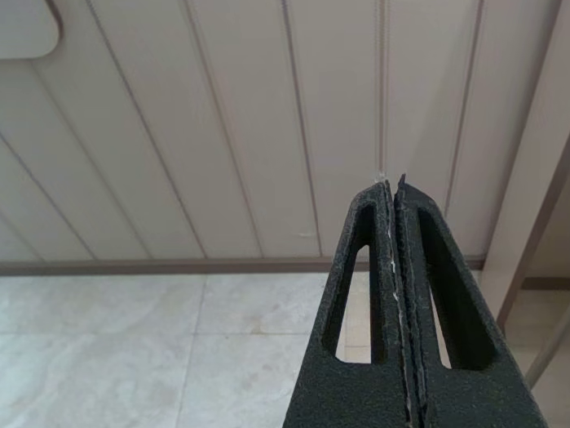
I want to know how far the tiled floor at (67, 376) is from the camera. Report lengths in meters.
Roughly 0.984 m.
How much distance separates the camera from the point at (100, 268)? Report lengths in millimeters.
Close to 1082 mm.
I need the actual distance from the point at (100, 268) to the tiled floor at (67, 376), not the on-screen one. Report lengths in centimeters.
About 20.8 cm apart.
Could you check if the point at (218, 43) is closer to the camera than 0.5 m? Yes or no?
No.
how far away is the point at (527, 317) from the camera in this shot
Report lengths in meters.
I'd say 0.964 m.
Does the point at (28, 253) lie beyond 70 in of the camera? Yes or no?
No.
